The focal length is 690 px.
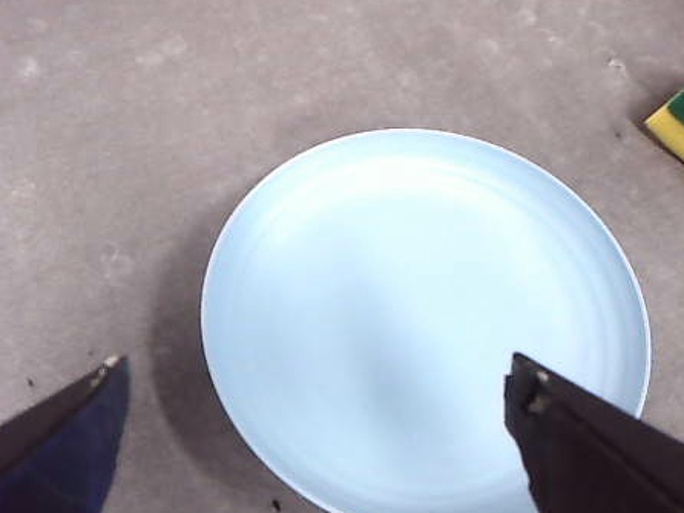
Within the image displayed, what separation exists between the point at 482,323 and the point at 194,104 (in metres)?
0.207

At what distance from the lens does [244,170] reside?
1.258ft

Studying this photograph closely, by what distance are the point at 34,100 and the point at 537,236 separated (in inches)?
11.50

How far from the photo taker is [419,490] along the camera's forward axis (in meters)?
0.298

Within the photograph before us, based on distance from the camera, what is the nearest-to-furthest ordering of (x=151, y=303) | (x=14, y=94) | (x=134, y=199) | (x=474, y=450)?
(x=474, y=450), (x=151, y=303), (x=134, y=199), (x=14, y=94)

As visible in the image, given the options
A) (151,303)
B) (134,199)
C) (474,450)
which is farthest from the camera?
(134,199)

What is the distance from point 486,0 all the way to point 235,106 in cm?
18.8

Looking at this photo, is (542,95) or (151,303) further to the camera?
(542,95)

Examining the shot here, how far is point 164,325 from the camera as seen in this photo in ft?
1.098

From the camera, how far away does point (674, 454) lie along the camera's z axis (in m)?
0.094

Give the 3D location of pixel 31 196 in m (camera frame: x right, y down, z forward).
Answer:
(-0.165, -0.032, 0.365)

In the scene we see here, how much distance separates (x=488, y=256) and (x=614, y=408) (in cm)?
25.1

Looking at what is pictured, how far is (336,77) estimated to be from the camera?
1.384 feet

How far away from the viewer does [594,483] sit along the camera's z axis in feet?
0.333

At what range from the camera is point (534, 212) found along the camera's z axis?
36.2cm

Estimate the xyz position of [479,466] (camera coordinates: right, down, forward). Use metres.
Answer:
(0.059, 0.091, 0.306)

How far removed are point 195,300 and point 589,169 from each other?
0.757 feet

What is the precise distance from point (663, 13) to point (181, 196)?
340 mm

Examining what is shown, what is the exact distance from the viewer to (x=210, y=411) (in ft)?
1.036

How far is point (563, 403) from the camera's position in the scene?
110 millimetres

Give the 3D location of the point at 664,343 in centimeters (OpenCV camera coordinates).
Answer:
(15.7, 4.2, 34.7)

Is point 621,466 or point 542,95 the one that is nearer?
point 621,466

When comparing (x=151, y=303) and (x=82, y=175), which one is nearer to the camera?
(x=151, y=303)
